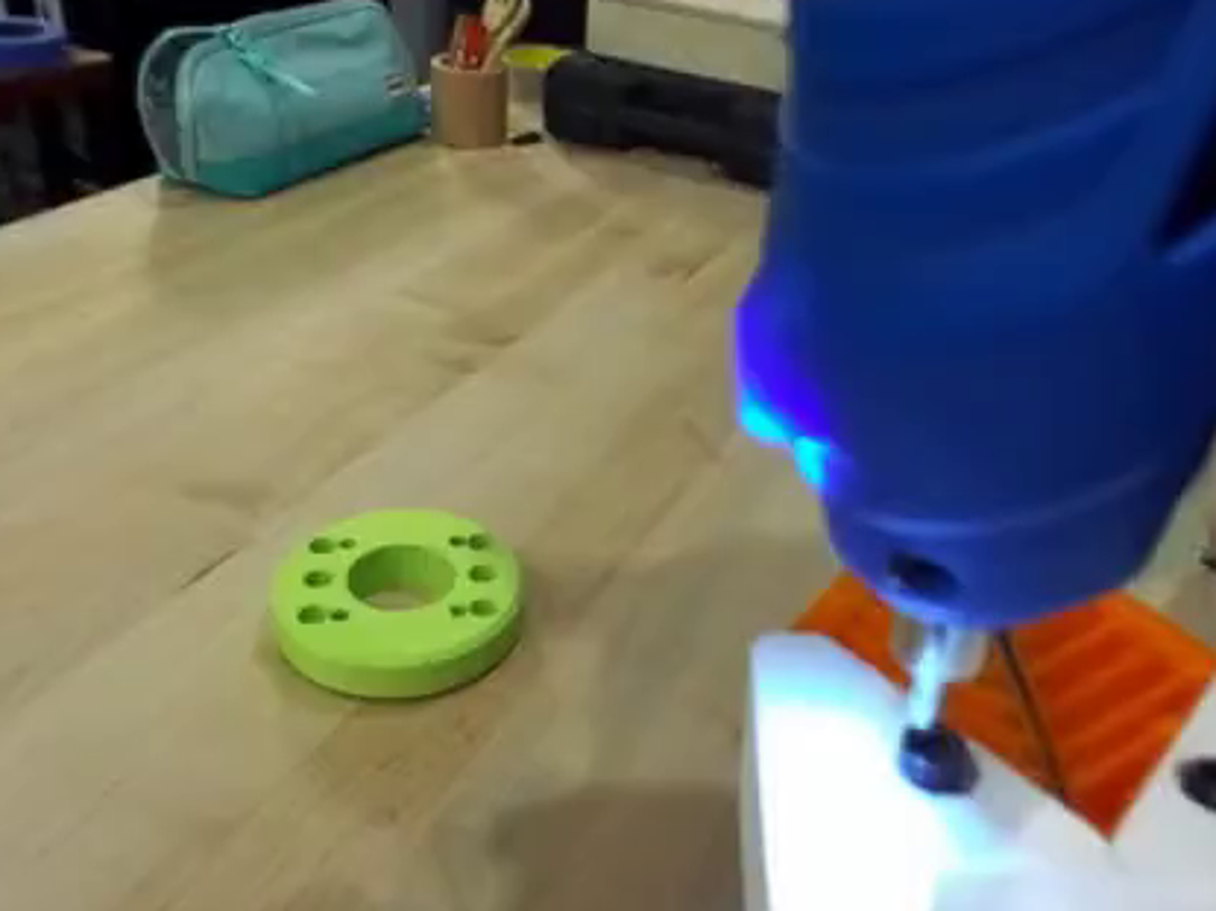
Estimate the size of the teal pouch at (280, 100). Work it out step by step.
Real size ≈ 21.2 cm
Edges: (145, 126), (418, 74)
Size in pixels = √((418 - 145)² + (126 - 74)²) = 278 px
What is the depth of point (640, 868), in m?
0.325
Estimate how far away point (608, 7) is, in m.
0.889
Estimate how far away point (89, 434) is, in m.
0.474
